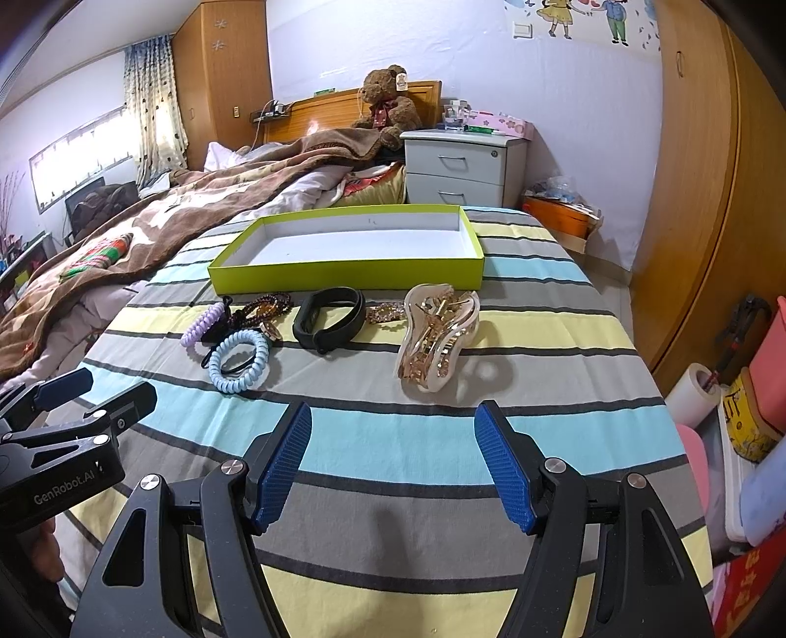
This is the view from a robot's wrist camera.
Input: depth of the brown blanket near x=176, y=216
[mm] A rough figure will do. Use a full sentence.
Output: In camera coordinates, the brown blanket near x=176, y=216 has a depth of 709 mm.
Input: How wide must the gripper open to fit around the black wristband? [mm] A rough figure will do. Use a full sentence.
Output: A gripper closing on the black wristband needs an opening of about 60 mm.
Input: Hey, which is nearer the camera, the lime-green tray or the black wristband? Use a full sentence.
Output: Between the lime-green tray and the black wristband, the one closer to the camera is the black wristband.
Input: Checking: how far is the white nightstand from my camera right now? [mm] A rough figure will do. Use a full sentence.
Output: The camera is separated from the white nightstand by 928 mm.
